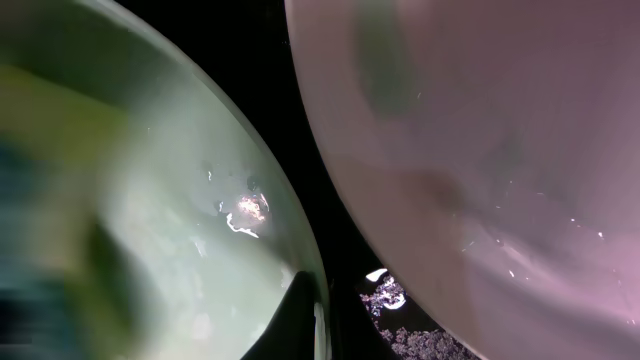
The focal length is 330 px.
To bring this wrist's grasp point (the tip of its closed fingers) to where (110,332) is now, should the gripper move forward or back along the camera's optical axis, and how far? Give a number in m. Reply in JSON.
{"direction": "forward", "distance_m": 0.023}

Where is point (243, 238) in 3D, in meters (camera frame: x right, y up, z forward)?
(-0.021, -0.017, 0.093)

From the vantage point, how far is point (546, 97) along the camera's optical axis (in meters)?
0.070

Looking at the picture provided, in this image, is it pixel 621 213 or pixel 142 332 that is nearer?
pixel 621 213

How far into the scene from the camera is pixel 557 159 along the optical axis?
0.074m

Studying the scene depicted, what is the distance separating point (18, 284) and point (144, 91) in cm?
9.1

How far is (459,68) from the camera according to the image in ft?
0.230

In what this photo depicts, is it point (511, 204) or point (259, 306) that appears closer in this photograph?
point (511, 204)

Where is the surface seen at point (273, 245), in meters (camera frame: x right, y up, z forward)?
(-0.012, -0.019, 0.092)

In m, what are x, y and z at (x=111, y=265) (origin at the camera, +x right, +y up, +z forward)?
(-0.070, -0.030, 0.110)

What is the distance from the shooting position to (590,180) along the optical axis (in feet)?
0.249

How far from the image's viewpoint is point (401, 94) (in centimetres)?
7.3

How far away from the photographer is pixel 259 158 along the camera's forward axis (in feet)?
0.270

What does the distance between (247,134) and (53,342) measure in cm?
11.8

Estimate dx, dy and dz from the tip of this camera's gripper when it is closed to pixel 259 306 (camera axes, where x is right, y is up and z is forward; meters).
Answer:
(-0.018, -0.005, 0.007)

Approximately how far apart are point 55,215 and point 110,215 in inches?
0.78

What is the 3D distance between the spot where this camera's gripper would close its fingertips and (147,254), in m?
0.057

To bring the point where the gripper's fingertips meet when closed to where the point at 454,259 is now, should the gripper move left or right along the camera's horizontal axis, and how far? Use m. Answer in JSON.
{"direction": "right", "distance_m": 0.036}

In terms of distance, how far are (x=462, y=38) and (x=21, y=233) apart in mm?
144

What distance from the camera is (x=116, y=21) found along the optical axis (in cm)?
7.9

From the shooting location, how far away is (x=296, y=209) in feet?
0.281

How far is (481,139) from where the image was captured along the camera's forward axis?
0.075m

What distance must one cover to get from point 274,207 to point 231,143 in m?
0.020
